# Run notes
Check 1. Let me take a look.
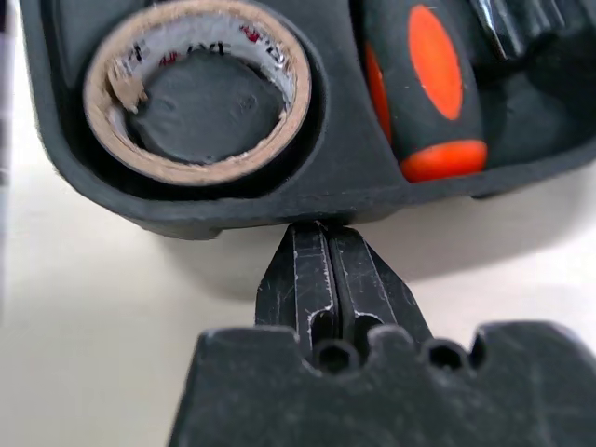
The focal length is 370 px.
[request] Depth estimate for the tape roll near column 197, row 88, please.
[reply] roughly 9.8 cm
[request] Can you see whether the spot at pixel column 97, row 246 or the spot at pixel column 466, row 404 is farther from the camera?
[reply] the spot at pixel column 97, row 246
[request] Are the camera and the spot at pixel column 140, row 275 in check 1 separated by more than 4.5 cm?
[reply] yes
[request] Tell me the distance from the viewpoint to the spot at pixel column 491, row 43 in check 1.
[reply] roughly 11.3 cm
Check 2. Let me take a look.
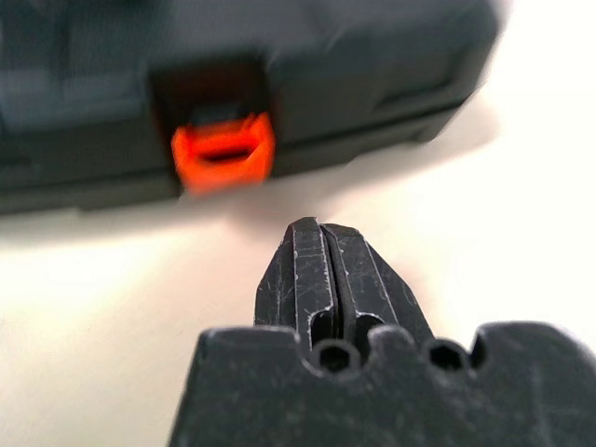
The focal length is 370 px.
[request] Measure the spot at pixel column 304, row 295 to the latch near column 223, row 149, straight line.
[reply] roughly 6.6 cm
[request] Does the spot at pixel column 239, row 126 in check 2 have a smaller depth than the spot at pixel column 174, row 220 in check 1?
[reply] no
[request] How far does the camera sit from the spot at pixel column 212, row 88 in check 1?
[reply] roughly 9.8 cm
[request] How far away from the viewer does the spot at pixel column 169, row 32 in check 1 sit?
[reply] roughly 9.2 cm
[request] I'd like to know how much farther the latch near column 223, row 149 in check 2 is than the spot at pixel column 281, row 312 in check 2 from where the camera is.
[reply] roughly 5.2 cm
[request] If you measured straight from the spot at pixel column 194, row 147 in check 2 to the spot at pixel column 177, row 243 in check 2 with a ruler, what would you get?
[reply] roughly 4.2 cm
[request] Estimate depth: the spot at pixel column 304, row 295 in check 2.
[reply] roughly 6.5 cm
